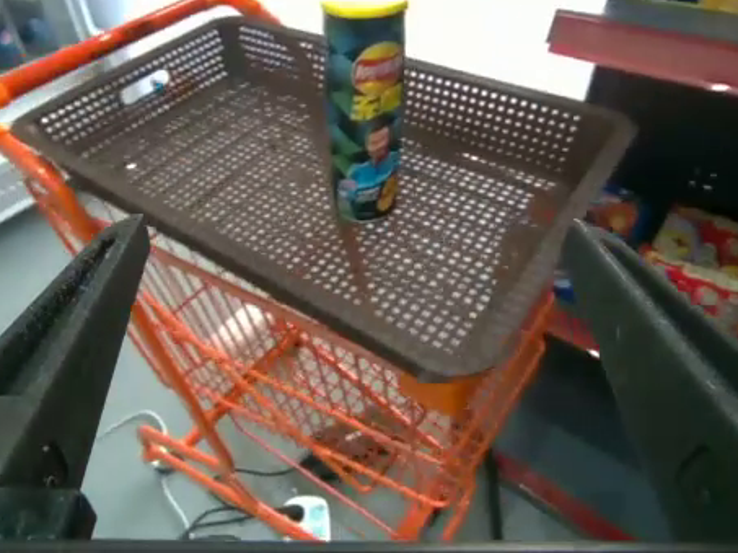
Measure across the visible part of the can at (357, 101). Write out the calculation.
Physical span ≈ 6.3 cm
Endpoints: (328, 101), (403, 101)
Apparent span = 403 − 328 = 75 px
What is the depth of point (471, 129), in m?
0.577
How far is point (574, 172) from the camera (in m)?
0.534
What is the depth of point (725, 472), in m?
0.077
